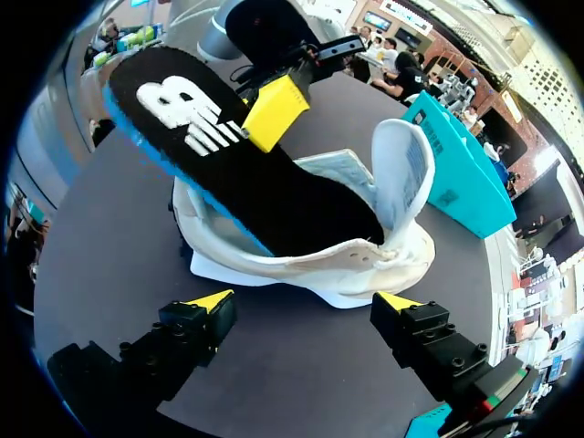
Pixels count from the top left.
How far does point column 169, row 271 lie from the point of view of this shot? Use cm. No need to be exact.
16

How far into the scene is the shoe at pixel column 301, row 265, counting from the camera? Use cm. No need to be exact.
11

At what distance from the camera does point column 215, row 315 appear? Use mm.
80

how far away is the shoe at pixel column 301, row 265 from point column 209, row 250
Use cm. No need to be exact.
6

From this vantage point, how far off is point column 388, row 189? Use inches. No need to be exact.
5

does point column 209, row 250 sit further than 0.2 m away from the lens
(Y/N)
N

